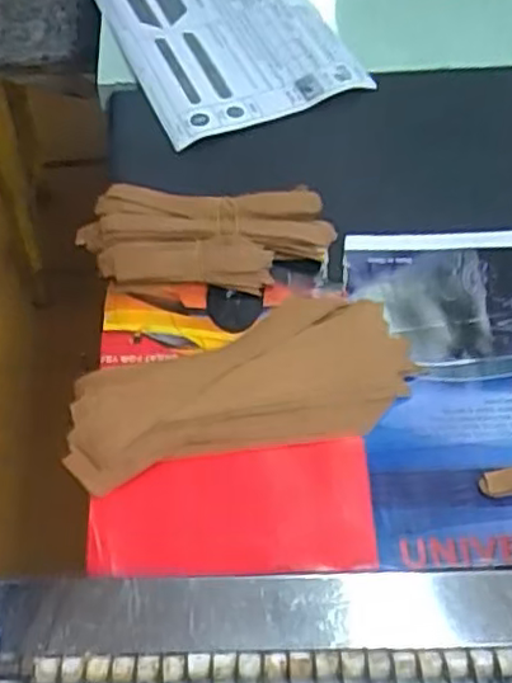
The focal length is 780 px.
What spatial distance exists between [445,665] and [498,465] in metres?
0.204

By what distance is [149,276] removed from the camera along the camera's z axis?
0.648 metres

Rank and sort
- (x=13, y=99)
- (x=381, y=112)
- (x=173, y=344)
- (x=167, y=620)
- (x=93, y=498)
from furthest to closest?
(x=13, y=99) → (x=381, y=112) → (x=173, y=344) → (x=93, y=498) → (x=167, y=620)

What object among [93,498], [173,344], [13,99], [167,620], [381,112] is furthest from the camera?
[13,99]

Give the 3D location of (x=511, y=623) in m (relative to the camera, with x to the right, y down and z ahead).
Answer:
(0.137, 0.152, 0.413)

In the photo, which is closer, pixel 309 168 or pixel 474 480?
pixel 474 480

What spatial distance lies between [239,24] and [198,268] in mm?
350

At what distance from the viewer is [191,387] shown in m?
0.575

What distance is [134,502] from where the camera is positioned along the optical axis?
56.5 centimetres

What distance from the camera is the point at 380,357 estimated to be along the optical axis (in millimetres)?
607

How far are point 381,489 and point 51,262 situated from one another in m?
1.076

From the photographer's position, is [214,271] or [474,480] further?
[214,271]

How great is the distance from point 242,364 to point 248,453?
6.7cm

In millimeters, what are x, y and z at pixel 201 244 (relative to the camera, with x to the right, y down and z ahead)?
(-45, -80, 652)

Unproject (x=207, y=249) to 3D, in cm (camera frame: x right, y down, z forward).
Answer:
(-4.0, -7.5, 65.0)

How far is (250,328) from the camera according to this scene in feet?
2.049

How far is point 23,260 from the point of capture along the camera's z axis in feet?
5.126

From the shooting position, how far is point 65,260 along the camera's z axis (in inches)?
57.71

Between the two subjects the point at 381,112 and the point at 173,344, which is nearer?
the point at 173,344

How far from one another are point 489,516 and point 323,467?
0.123 meters

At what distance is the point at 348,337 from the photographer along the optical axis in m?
0.611

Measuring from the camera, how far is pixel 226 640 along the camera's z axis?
1.342ft

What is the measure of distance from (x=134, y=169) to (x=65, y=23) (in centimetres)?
40.0
